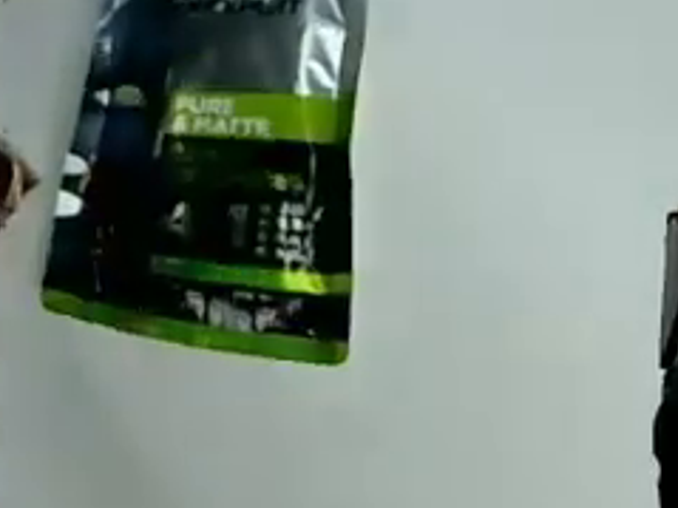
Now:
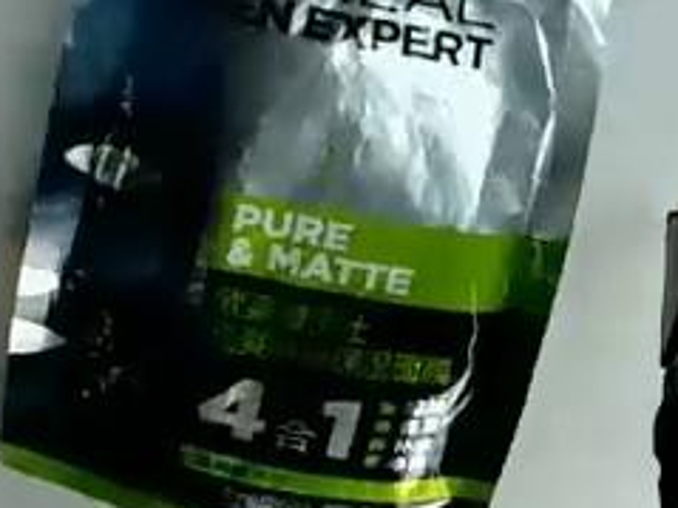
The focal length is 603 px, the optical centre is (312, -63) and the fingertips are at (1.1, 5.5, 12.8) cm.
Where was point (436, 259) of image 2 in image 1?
[282, 112]
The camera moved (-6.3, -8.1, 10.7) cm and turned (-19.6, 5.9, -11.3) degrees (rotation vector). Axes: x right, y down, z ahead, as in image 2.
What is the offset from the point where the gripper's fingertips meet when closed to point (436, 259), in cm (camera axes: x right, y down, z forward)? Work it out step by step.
Same point in image 1: (282, 112)
Lens distortion: too large to triangulate
Depth ~ 10.7 cm
Right of the camera ~ 2.5 cm
Down from the camera ~ 6.5 cm
Offset = (right, down, depth) - fingertips = (2.5, 6.5, 10.7) - (1.1, 5.5, 12.8) = (1.4, 1.0, -2.1) cm
If I closed now, would that point be between the fingertips? yes
